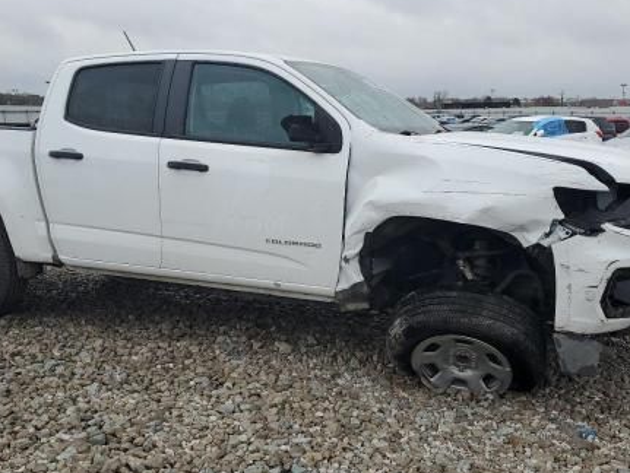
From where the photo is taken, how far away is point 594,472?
307cm

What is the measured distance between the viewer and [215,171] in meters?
3.90

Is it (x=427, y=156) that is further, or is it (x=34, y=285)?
(x=34, y=285)

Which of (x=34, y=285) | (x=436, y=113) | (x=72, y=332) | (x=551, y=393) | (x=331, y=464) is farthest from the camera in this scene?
(x=436, y=113)

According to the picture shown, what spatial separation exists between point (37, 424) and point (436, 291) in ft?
7.18

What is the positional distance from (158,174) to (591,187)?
239cm

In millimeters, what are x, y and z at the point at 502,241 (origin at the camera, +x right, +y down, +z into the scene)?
(1029, 28, 3758)

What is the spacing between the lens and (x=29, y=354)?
13.9ft

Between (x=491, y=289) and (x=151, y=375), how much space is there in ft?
6.65

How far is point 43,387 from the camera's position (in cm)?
377

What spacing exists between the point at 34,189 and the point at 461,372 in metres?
2.92

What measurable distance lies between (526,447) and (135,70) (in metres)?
3.19

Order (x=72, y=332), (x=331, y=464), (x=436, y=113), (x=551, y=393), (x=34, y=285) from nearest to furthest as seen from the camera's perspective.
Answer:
1. (x=331, y=464)
2. (x=551, y=393)
3. (x=72, y=332)
4. (x=34, y=285)
5. (x=436, y=113)

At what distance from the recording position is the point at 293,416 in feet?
11.5

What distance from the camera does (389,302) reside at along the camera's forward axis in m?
3.97

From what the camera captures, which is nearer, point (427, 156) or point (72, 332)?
point (427, 156)

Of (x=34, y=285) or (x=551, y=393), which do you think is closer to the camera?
(x=551, y=393)

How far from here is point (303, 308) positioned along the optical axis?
5142mm

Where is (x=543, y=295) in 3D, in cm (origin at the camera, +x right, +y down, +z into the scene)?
(125, 32, 375)

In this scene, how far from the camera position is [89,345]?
4.39m

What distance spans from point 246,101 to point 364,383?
179 cm

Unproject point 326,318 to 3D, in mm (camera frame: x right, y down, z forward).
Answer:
(84, 603, 4941)

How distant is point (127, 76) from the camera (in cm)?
433
